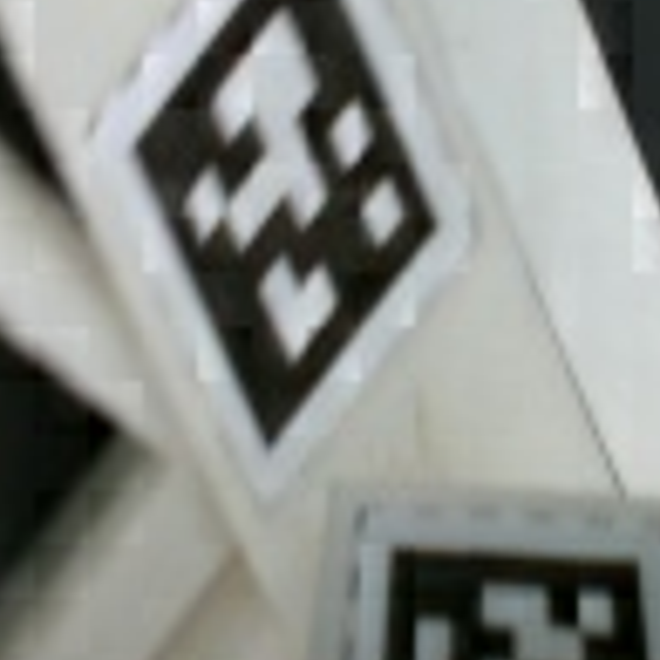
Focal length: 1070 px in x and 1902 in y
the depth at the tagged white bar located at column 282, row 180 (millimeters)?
~109 millimeters
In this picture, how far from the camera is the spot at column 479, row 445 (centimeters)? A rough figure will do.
~11 centimeters
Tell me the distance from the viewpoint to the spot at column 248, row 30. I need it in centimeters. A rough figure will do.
~11 centimeters
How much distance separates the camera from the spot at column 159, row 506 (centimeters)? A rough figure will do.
~12 centimeters
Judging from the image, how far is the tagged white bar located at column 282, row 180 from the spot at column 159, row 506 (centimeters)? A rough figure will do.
~3 centimeters
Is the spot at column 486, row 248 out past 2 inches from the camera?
Yes
